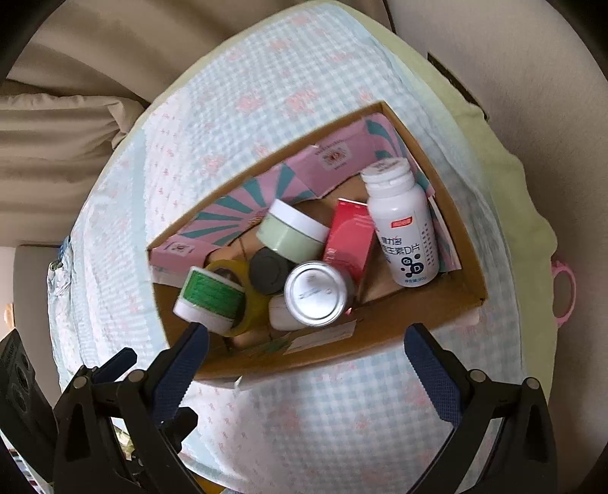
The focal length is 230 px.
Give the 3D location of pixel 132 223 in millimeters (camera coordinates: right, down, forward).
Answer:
(-414, -83, 445)

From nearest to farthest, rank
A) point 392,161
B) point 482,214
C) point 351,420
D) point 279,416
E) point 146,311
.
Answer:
point 392,161
point 482,214
point 351,420
point 279,416
point 146,311

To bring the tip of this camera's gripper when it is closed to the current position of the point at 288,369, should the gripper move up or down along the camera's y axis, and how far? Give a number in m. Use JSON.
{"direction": "down", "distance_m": 0.049}

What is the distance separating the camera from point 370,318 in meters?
0.19

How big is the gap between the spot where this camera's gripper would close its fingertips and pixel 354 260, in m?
0.10

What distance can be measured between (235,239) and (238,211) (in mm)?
73

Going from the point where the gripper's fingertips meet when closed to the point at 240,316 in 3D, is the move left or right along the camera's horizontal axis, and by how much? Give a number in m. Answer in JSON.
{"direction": "left", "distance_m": 0.072}

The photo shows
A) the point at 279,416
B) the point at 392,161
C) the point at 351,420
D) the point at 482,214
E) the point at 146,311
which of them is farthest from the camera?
the point at 146,311

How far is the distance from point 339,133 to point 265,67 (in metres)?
0.30

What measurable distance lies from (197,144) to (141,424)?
439 mm

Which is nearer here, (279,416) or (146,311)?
(279,416)

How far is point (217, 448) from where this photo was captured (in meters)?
0.31

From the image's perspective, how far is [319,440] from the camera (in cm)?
24.1

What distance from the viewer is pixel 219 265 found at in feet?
0.88

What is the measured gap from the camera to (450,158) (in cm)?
20.2

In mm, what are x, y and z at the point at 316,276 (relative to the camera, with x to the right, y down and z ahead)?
(10, 15, 187)

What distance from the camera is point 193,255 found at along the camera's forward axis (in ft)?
1.00

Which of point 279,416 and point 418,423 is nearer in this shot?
point 418,423

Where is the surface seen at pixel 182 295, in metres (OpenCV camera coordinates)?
(-0.128, 0.040, 0.219)

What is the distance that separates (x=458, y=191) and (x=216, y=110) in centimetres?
41.5

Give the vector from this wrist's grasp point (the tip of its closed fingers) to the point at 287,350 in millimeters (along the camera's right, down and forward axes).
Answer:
(-16, 48, 70)

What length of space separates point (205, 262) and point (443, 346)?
0.34 metres

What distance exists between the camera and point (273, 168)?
0.632 feet

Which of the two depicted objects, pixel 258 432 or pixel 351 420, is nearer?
pixel 351 420

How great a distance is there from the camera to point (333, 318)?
180 mm

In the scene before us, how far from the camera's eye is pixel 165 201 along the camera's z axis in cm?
39.0

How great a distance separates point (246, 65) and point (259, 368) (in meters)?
0.51
